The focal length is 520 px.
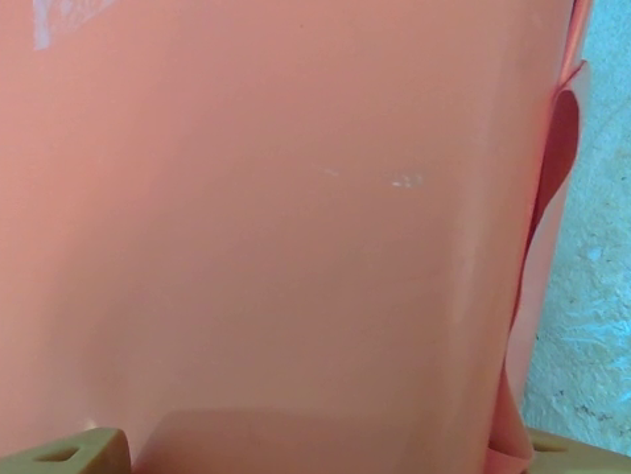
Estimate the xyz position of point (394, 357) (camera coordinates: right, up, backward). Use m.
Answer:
(0.011, -0.017, -0.073)

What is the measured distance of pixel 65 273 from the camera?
0.107 m

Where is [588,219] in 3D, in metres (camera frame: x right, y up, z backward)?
(0.070, 0.004, -0.135)

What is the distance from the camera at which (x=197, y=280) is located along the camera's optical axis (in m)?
0.091

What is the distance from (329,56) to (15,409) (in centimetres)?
9.7

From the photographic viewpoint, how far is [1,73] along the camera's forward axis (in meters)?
0.132

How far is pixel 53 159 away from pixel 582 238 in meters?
0.131

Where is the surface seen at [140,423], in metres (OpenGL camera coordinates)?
(-0.031, -0.033, -0.089)

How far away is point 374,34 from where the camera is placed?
8.7 cm

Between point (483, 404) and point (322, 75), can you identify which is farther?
point (322, 75)

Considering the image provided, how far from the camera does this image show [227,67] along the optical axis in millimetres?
100

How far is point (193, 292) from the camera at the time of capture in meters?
0.090

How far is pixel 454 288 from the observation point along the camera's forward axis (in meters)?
0.072

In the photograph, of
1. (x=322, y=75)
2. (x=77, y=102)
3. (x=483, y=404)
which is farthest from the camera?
(x=77, y=102)

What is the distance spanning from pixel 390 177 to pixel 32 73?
100 mm

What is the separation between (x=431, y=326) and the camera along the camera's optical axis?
0.237 feet

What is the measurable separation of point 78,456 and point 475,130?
7.8 cm

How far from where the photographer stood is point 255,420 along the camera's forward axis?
79 millimetres

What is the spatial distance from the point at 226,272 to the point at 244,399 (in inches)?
0.85

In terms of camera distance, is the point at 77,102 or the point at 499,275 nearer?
the point at 499,275

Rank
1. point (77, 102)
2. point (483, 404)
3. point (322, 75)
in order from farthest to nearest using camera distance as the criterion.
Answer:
1. point (77, 102)
2. point (322, 75)
3. point (483, 404)
